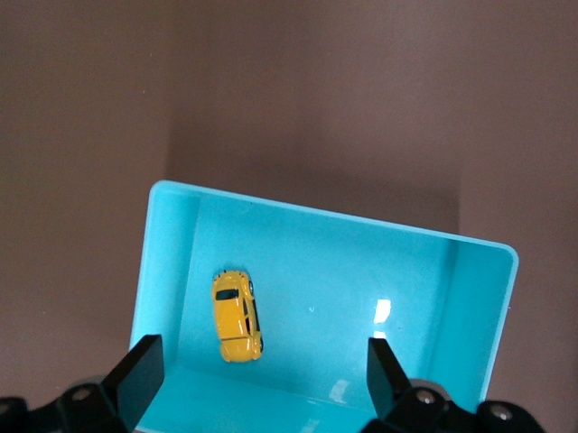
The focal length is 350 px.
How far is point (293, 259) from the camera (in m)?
0.41
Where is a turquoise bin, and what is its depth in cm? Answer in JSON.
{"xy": [340, 280], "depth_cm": 40.1}
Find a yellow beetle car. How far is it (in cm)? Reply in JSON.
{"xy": [233, 299], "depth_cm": 37.9}
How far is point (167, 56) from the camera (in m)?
0.40
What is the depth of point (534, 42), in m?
0.36
